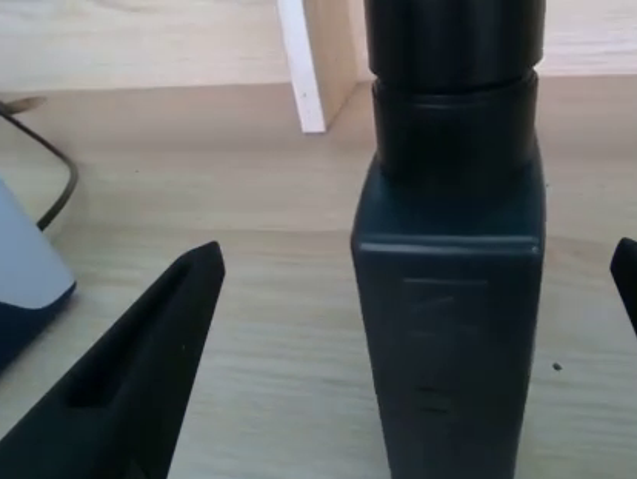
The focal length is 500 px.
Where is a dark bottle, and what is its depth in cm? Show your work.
Position in the image: (453, 213)
Opposite edges: (354, 259), (542, 259)
Size in pixels = 542 - 354 = 188 px
Actual size ~ 3.1 cm
Distance = focal length * actual size / size in pixels = 500 * 3.1 / 188 = 8.2 cm
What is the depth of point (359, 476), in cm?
15.8
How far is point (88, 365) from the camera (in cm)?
8.0
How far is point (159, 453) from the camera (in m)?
0.083
